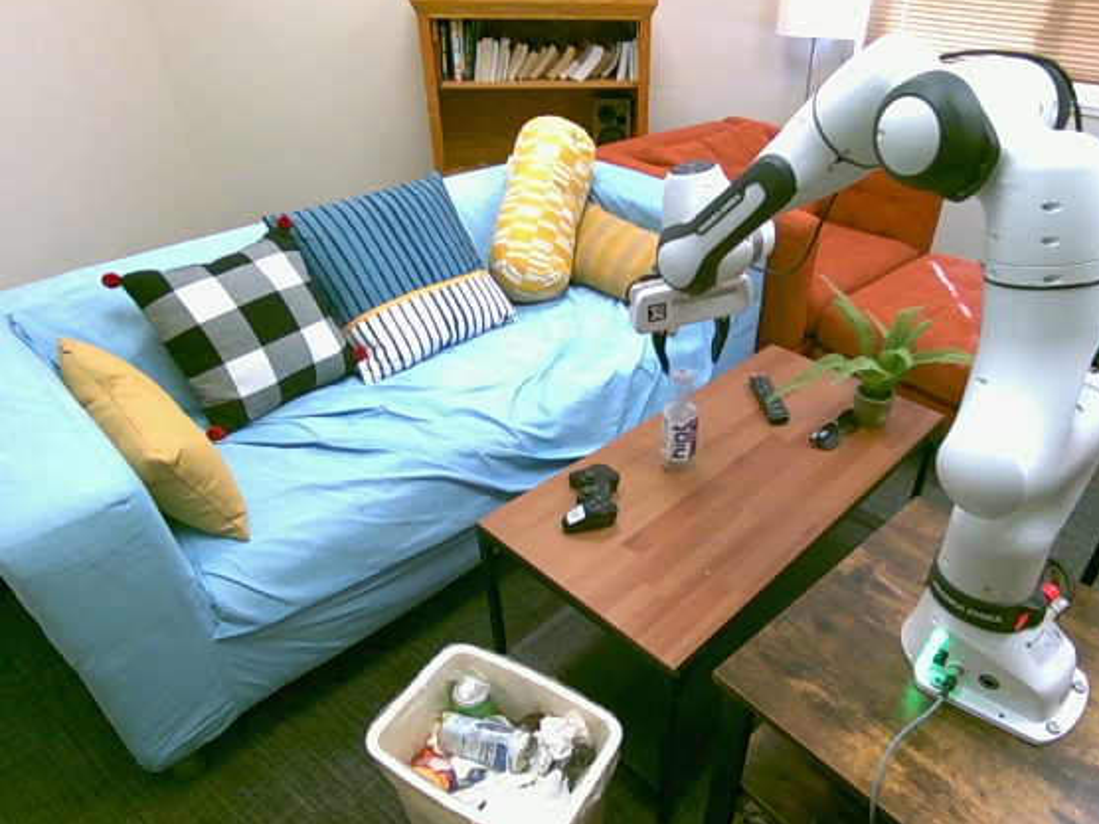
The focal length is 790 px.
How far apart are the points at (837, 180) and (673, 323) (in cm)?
41.2
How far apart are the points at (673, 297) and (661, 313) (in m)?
0.031
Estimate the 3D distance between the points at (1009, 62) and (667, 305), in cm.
59.4
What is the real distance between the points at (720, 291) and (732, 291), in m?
0.021
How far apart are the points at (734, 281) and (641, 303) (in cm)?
15.0
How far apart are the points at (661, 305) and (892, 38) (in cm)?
52.4
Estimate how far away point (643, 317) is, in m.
1.220
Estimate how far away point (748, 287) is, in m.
1.239
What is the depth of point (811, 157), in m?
0.869
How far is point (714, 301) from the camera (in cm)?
124.3
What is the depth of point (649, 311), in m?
1.217
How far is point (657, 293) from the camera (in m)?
1.202
